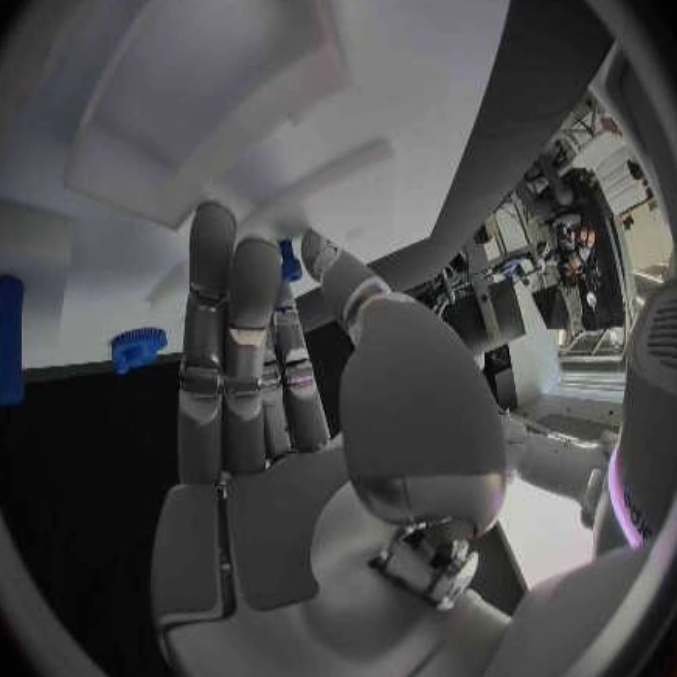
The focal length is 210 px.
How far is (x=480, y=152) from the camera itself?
0.105 meters

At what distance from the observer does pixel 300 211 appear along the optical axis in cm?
10.4

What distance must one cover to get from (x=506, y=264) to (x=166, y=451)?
1.834m

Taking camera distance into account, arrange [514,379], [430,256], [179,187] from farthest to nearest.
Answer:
1. [514,379]
2. [430,256]
3. [179,187]

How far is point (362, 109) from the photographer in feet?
0.202

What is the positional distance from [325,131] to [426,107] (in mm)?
47

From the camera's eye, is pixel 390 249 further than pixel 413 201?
Yes

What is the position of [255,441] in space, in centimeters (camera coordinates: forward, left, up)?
(8.3, 3.6, -3.6)

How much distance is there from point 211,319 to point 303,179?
6.5 centimetres

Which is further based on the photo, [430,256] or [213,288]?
[430,256]

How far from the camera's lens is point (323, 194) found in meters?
0.099

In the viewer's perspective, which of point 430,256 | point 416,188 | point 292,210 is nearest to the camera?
point 292,210

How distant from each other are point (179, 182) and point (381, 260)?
0.813 feet

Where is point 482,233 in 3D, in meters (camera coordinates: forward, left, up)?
(1.080, -0.911, 0.519)

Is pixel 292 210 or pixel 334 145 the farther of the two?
pixel 292 210

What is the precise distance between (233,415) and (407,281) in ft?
1.640

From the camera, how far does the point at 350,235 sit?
156 millimetres

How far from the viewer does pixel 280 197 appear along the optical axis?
0.299 feet

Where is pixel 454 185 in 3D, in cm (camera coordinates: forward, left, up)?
(14.1, -9.7, 10.1)

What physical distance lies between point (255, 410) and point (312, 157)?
91mm

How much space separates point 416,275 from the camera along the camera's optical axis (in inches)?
18.75

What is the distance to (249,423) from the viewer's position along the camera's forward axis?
0.082 meters

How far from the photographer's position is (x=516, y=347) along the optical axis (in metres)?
2.626
